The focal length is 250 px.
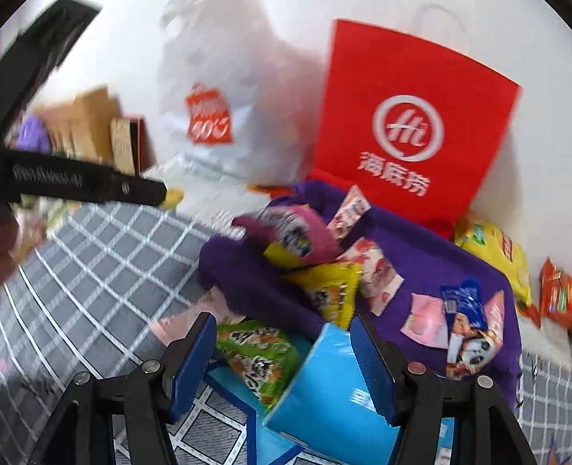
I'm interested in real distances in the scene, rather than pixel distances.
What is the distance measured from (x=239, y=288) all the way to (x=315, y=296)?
0.066 m

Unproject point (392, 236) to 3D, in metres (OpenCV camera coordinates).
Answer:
(0.147, 0.004, 0.328)

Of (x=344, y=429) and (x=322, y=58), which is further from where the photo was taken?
(x=322, y=58)

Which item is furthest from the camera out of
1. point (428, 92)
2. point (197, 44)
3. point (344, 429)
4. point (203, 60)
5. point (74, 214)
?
point (74, 214)

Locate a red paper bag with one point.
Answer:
(414,126)

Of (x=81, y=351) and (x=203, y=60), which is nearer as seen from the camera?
(x=81, y=351)

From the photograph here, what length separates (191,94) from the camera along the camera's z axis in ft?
1.048

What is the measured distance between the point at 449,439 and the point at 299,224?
213mm

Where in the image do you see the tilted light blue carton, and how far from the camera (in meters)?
[320, 404], 0.125 meters

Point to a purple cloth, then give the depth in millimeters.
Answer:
[422,252], 312 millimeters

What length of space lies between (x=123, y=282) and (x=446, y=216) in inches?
15.88

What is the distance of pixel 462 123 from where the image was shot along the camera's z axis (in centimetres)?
21.5

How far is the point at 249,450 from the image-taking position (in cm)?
13.5

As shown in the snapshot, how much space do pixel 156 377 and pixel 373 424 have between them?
129 millimetres

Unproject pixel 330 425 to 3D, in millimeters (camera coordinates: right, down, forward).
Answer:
(27, 113, 115)

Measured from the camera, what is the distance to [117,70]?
1.777 ft

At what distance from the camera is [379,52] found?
8.65 inches

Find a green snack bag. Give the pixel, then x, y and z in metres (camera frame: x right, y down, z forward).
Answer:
[259, 355], at (-0.019, 0.084, 0.158)

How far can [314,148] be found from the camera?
400mm

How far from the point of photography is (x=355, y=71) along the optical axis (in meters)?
0.249

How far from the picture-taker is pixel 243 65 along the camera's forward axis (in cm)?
26.0
